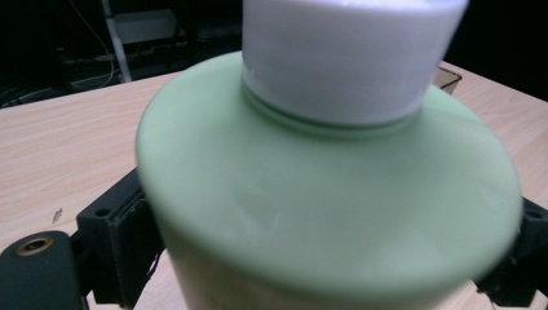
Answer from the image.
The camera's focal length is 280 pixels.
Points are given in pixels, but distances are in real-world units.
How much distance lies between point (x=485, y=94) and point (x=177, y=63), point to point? Roughly 172.2 centimeters
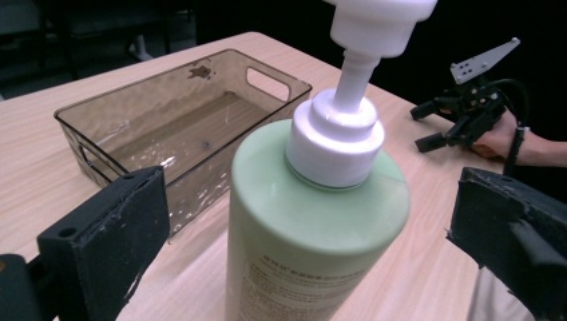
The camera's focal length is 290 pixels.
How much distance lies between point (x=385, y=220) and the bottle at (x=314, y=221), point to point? Roughly 2.9 centimeters
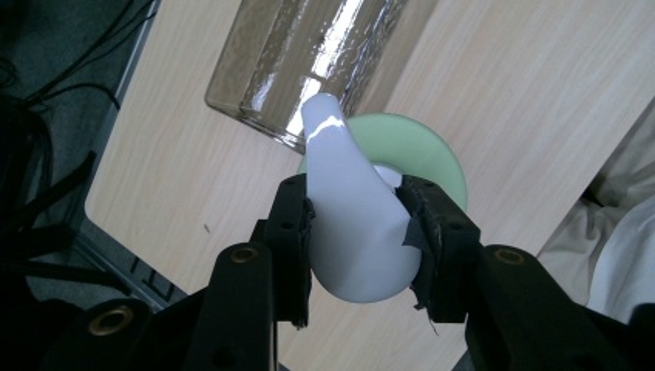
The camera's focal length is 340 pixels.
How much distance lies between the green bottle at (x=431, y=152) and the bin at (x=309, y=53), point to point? Roughly 32.3 centimeters
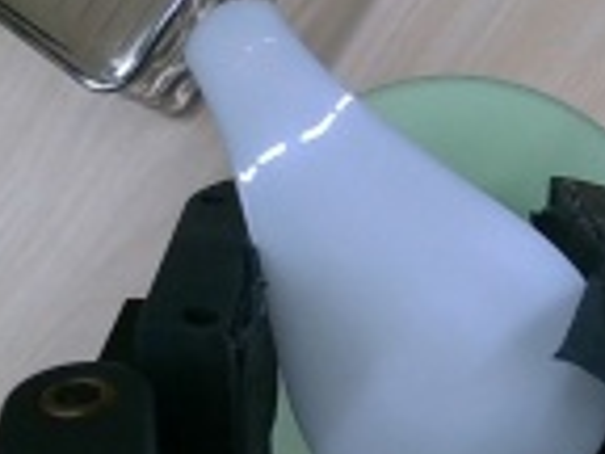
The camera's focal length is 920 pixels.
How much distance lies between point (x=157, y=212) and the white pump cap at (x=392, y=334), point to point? Roughly 26.3 centimeters
